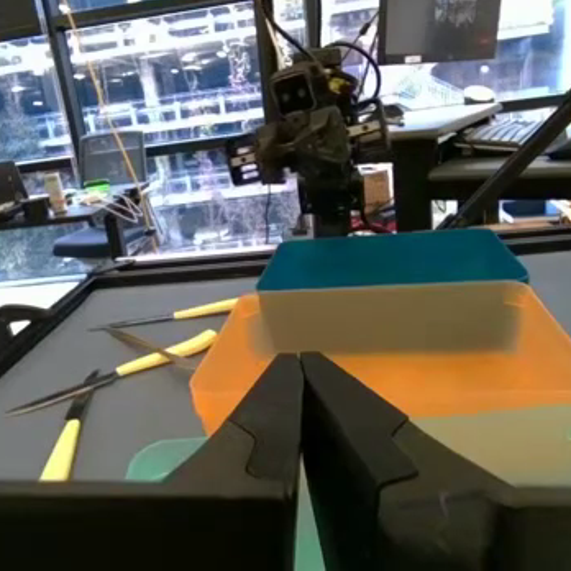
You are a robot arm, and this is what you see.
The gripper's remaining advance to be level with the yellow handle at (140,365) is 37.6 cm.
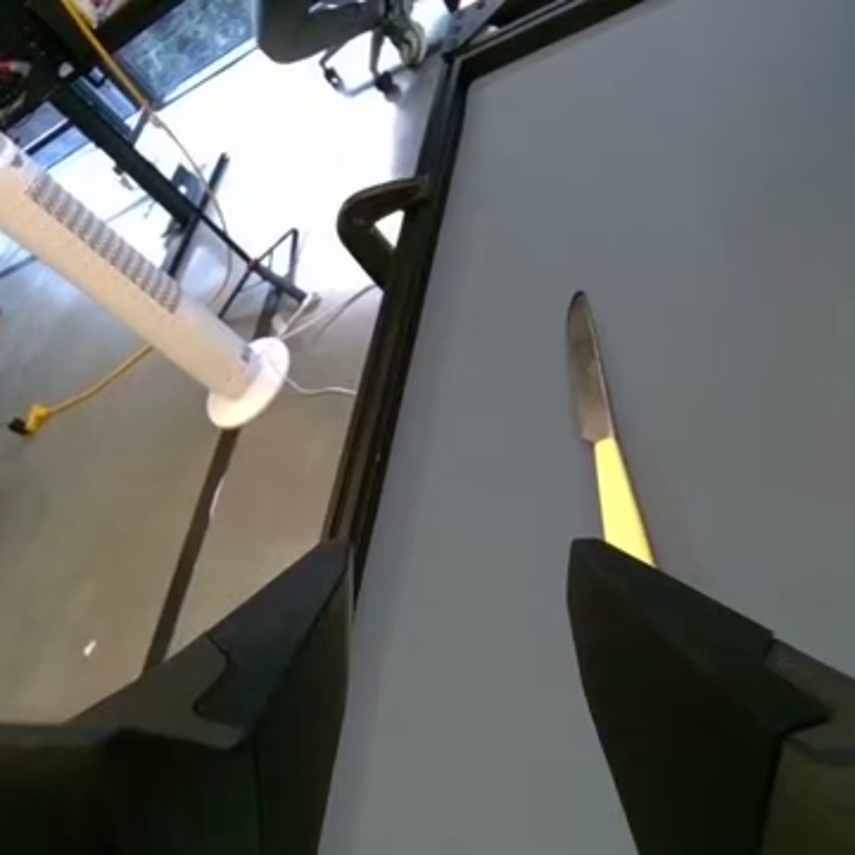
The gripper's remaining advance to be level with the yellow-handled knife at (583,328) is 30.5 cm.
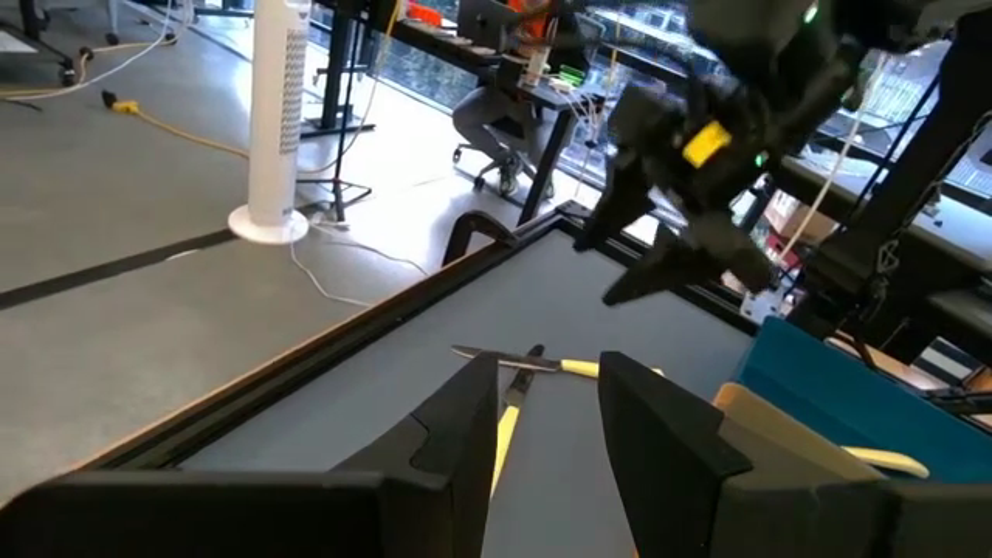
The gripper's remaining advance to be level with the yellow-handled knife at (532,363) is 32.8 cm.
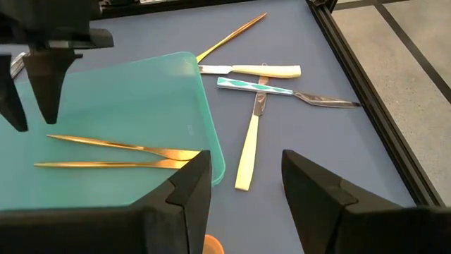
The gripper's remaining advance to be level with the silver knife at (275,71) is 28.5 cm.
